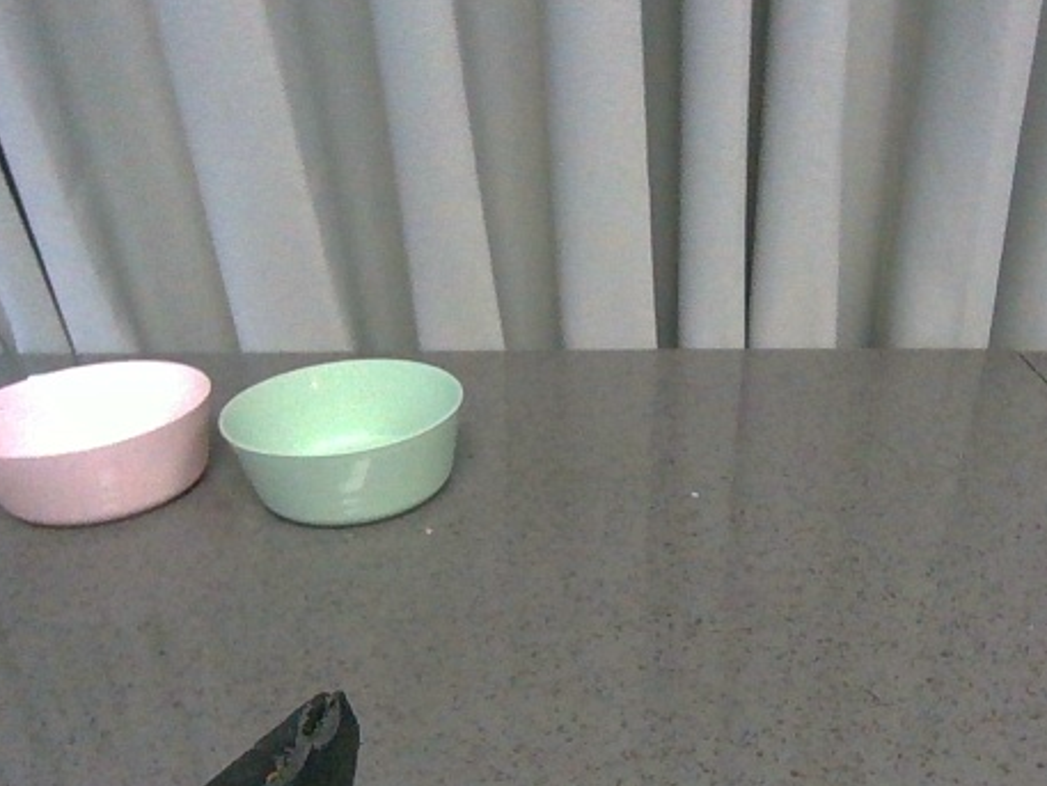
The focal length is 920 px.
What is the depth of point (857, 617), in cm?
37.8
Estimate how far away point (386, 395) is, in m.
0.513
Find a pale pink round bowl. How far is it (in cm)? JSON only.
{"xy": [40, 436], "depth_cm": 48.6}
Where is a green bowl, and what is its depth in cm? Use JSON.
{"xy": [356, 420], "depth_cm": 51.6}
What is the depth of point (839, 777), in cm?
30.1
